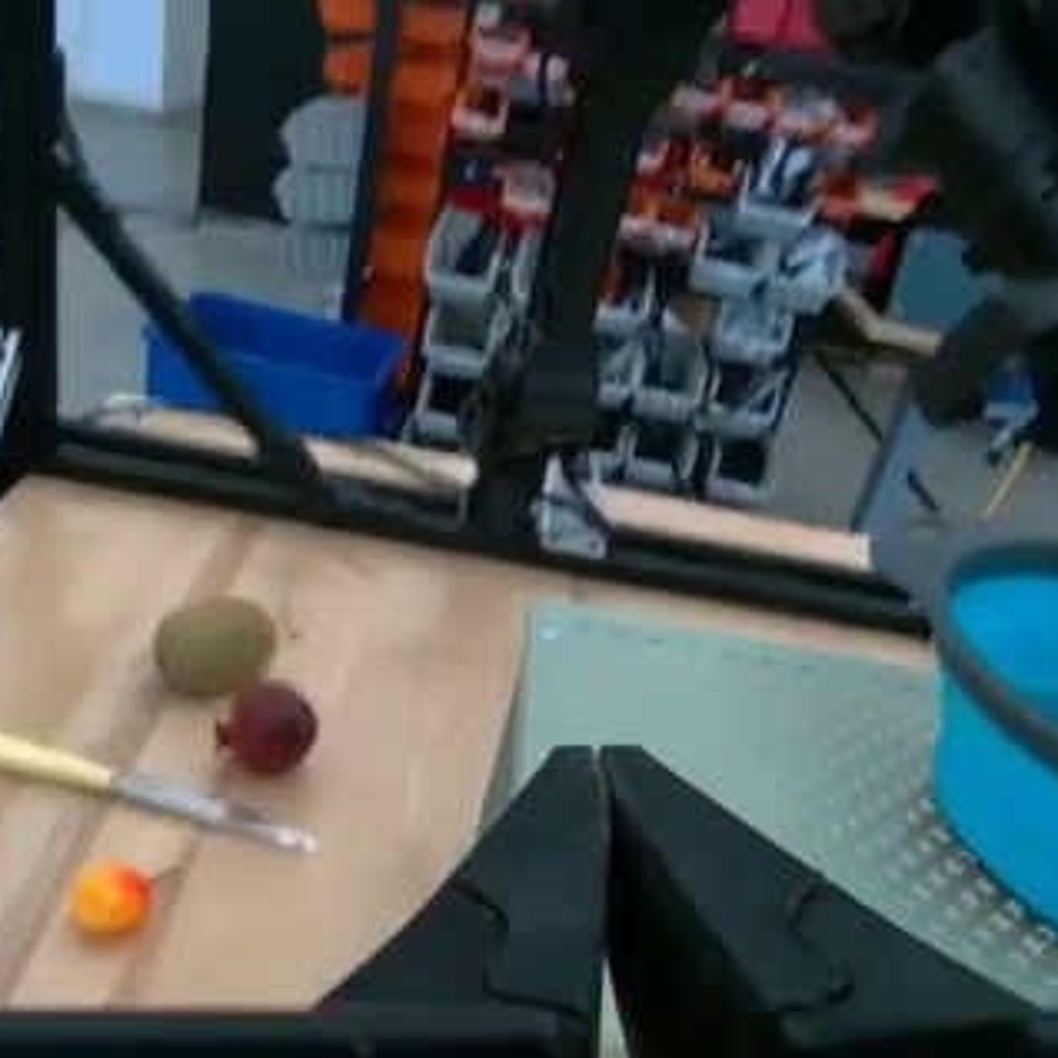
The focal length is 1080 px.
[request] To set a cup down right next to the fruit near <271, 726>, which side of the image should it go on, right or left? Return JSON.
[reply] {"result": "left"}
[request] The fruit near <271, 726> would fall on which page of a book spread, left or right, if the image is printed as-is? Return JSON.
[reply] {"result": "left"}
